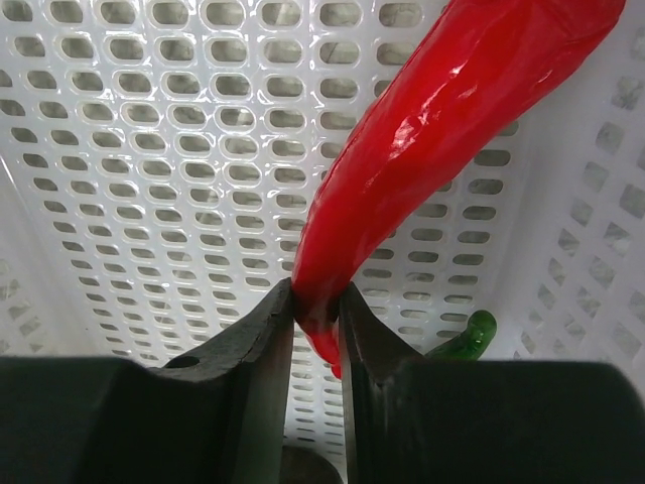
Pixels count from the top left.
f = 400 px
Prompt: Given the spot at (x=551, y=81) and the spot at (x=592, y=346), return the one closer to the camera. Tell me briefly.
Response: Going with the spot at (x=551, y=81).

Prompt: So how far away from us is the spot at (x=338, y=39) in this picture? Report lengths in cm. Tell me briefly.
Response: Its depth is about 10.7 centimetres.

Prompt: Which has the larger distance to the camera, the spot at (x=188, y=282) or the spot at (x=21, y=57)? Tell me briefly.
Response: The spot at (x=188, y=282) is further.

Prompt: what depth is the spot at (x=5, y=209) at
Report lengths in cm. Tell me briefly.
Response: Roughly 14.9 centimetres.

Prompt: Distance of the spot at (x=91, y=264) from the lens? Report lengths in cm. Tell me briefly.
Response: Maybe 16.9 centimetres.

